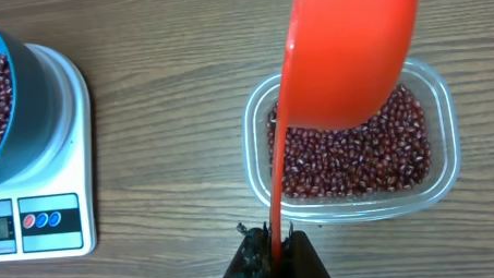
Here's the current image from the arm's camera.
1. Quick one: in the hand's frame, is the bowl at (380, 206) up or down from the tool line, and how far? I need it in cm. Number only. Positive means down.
9.4
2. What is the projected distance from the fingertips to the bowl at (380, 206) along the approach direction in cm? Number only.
13.6
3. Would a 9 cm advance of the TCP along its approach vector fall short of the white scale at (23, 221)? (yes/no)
Yes.
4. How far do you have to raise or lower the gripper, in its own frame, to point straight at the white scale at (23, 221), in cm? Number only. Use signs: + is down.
17.0
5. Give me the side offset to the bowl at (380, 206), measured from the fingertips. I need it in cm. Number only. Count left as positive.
-6.7
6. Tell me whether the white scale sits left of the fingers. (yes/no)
Yes.
